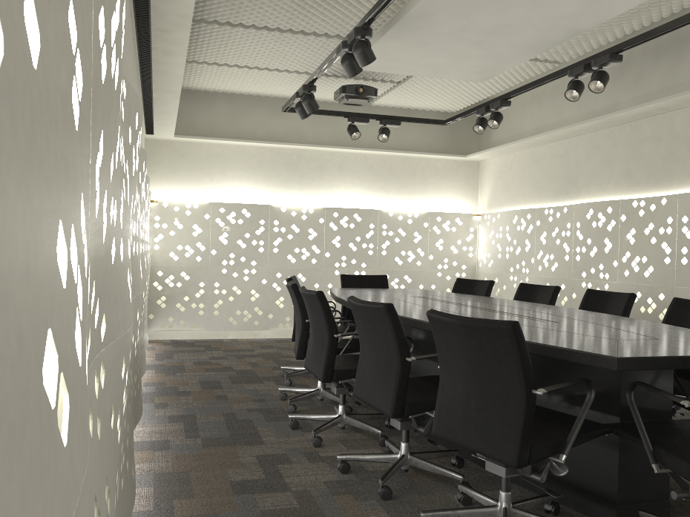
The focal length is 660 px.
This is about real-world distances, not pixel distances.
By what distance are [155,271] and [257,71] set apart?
221 centimetres

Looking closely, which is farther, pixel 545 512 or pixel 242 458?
pixel 242 458

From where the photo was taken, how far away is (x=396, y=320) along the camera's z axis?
2.52 metres

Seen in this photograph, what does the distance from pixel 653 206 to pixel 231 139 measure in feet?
12.8

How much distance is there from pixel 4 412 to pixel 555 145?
6.34 m

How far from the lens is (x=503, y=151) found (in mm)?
6836

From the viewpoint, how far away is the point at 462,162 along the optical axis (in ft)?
24.8

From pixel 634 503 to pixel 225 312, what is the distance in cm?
492

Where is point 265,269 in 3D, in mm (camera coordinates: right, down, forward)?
(-827, 116, 6816)

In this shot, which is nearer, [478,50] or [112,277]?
[112,277]

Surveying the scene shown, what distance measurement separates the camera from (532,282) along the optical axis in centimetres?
637

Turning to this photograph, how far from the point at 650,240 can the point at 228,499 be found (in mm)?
3740

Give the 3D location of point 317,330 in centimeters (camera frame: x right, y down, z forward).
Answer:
(-14, 36, 329)

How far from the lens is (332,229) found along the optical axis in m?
7.00

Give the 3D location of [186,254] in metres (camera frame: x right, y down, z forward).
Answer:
(-1.62, -0.04, 6.73)

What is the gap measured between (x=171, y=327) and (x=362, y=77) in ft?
10.2

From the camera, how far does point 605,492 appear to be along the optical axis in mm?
2349

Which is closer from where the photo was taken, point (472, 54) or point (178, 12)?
point (178, 12)

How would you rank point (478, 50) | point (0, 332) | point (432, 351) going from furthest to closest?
point (478, 50)
point (432, 351)
point (0, 332)

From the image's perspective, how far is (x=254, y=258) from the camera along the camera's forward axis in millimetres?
6791

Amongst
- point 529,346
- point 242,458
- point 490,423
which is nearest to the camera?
point 490,423

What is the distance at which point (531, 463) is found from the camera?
1996mm

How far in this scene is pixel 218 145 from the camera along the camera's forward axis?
680cm
